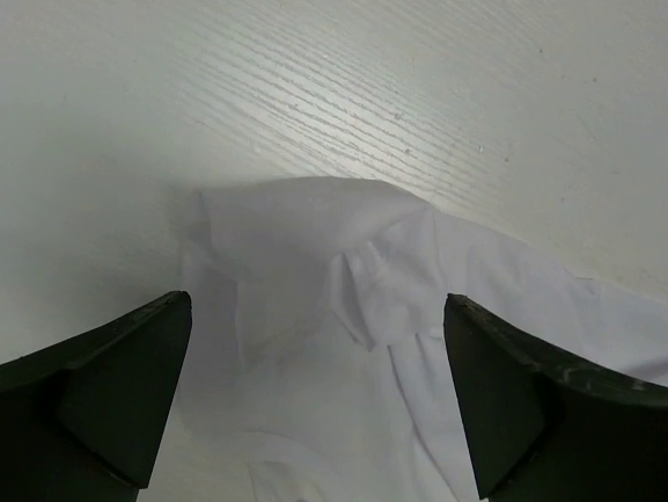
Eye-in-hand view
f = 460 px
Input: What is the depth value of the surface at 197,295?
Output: Approximately 244 millimetres.
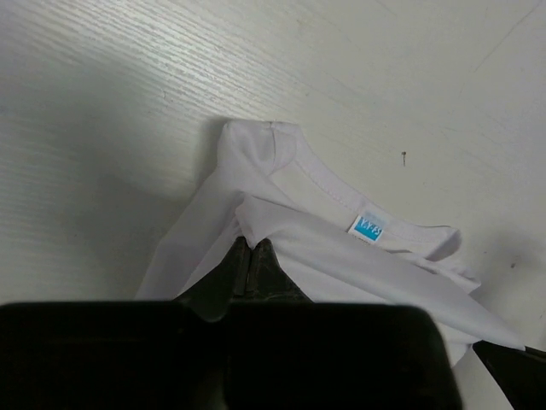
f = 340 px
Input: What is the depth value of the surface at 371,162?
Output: Approximately 215 millimetres.
